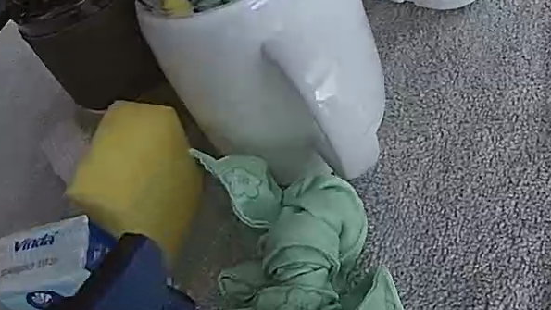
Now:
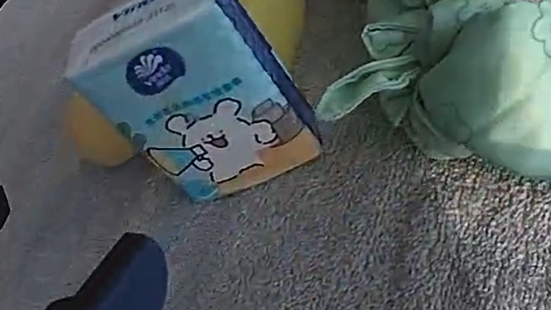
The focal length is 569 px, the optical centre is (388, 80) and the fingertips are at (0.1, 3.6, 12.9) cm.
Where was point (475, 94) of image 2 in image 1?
out of view
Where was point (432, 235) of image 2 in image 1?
out of view
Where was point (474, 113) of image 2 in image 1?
out of view
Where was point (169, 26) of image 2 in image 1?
[51, 280]
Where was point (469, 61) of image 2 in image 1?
out of view
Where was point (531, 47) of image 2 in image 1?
out of view
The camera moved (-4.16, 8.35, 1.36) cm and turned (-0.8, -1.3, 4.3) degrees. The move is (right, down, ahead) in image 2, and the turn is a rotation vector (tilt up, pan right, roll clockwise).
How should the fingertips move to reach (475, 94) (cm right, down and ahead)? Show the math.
Match in image 1: out of view, so can't triangulate
Estimated depth ~ 13.4 cm
Right of the camera = (x - centre x) * depth / focal length = (475 - 388) * 13.4 / 569 = 2.0 cm
Down from the camera = (y - centre y) * depth / focal length = (94 - 80) * 13.4 / 569 = 0.3 cm
From the fingertips = (right, down, depth) - fingertips = (2.0, 0.3, 13.4) - (0.1, 3.6, 12.9) = (1.9, -3.3, 0.5) cm
Between the fingers? no
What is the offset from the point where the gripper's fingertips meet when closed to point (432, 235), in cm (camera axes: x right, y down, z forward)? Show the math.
Match in image 1: out of view, so can't triangulate
Estimated depth ~ 15.8 cm
Right of the camera = (x - centre x) * depth / focal length = (432 - 388) * 15.8 / 569 = 1.2 cm
Down from the camera = (y - centre y) * depth / focal length = (235 - 80) * 15.8 / 569 = 4.3 cm
From the fingertips = (right, down, depth) - fingertips = (1.2, 4.3, 15.8) - (0.1, 3.6, 12.9) = (1.1, 0.7, 2.9) cm
Between the fingers? no
